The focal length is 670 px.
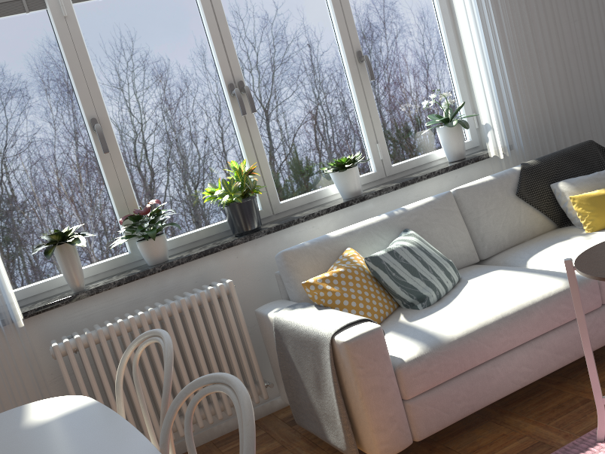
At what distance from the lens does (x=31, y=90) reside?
3.24 m

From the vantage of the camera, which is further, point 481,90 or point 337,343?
point 481,90

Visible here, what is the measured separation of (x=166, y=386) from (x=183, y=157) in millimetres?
2024

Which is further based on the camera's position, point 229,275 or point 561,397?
point 229,275

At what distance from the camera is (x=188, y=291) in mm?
3301

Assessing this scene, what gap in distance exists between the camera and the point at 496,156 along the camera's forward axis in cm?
401

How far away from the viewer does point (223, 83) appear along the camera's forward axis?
11.8 ft

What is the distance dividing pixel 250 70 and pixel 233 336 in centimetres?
148

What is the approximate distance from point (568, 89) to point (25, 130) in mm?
3155

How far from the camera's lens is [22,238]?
10.6ft

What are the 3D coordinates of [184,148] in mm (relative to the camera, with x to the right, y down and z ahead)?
(-627, -415, 3554)

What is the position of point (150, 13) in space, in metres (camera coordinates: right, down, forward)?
(-0.79, -1.10, 3.48)

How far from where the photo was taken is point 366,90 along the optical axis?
3963 mm

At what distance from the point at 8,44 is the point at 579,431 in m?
3.03

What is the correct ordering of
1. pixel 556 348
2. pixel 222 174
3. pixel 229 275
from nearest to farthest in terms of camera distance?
pixel 556 348 → pixel 229 275 → pixel 222 174

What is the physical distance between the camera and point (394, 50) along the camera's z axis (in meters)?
4.09

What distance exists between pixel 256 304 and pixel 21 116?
1482mm

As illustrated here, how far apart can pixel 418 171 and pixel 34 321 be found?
2366mm

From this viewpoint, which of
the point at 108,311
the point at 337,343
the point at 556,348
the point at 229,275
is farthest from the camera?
the point at 229,275

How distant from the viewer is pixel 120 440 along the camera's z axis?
154cm

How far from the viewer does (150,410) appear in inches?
118

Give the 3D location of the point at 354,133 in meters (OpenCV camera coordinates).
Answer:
(0.31, -0.55, 3.98)
